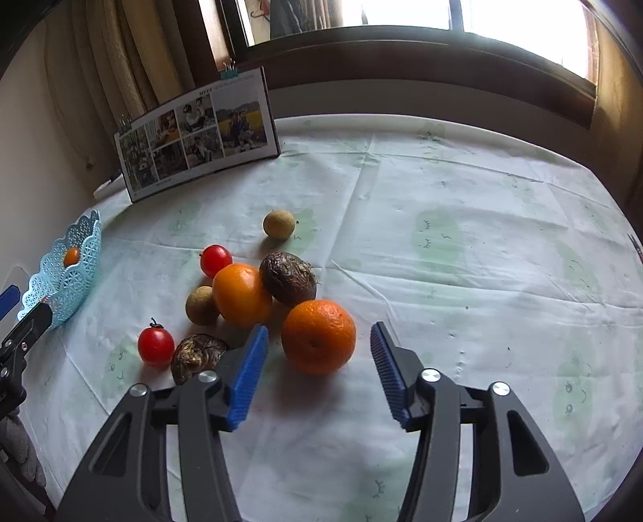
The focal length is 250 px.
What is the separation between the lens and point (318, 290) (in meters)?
0.168

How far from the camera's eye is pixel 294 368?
0.440 ft

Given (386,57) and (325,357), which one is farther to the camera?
(386,57)

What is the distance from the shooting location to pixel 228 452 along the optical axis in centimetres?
10.2

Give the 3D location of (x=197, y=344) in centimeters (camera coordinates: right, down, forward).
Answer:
(-7.3, 4.8, 13.0)

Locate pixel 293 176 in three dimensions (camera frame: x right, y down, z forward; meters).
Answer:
(-0.031, -0.105, 0.279)

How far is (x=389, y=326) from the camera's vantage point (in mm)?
141

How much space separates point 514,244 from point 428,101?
0.518 metres

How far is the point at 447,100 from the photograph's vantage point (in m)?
0.458

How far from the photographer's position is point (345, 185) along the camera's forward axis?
0.809 ft

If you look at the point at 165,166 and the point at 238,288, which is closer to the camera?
the point at 238,288

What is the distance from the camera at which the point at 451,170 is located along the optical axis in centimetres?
24.2

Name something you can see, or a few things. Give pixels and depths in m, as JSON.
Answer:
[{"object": "smooth orange fruit", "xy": [241, 295], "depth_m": 0.137}, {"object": "wrinkly dark brown fruit", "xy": [196, 356], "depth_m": 0.122}, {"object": "small round tan fruit", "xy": [202, 304], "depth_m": 0.149}, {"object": "rough dark brown oval fruit", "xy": [287, 277], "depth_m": 0.139}, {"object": "round bumpy orange", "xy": [318, 337], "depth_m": 0.112}, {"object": "green stem", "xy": [156, 325], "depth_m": 0.145}]

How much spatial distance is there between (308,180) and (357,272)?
141 millimetres

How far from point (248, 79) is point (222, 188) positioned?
167 mm

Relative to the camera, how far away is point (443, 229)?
7.33 inches

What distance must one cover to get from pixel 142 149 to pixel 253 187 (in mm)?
245

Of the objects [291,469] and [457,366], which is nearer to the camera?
[291,469]
